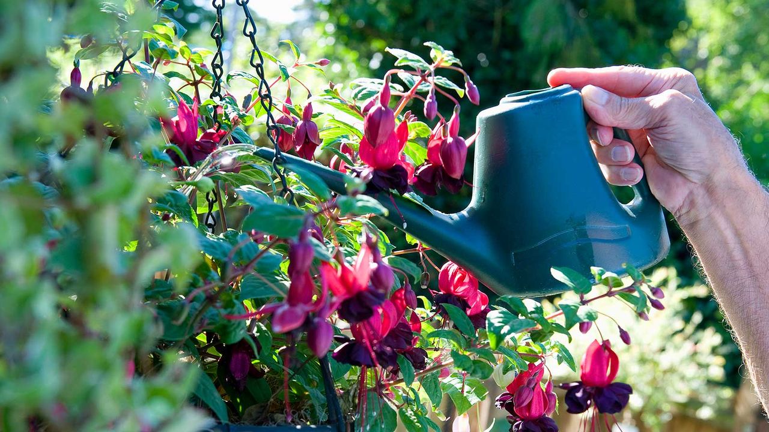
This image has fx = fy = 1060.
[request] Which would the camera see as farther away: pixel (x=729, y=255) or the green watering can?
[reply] pixel (x=729, y=255)
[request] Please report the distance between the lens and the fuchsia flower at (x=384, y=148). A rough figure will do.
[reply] 817 millimetres
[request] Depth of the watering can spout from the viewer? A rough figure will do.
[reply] 870 millimetres
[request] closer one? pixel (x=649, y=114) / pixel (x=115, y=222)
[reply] pixel (x=115, y=222)
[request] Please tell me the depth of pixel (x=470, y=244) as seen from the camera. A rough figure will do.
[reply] 926 millimetres
